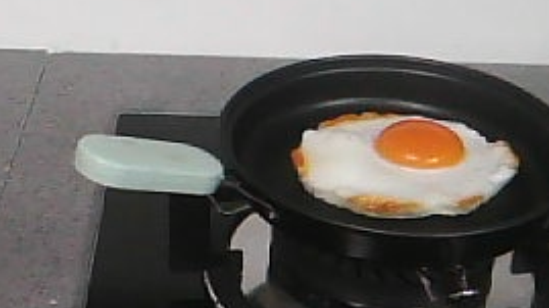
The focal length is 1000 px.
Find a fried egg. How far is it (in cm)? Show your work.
Pixel: (405, 162)
Endpoints: (294, 165), (517, 165)
Size in pixels = 517 − 294 = 223 px
Actual size ≈ 10.4 cm
Distance from the camera = focal length × actual size ÷ size in pixels = 1000 × 10.4 ÷ 223 = 46.6 cm
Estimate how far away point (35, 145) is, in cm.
63.3
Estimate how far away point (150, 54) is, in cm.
74.4
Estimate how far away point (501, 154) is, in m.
0.483
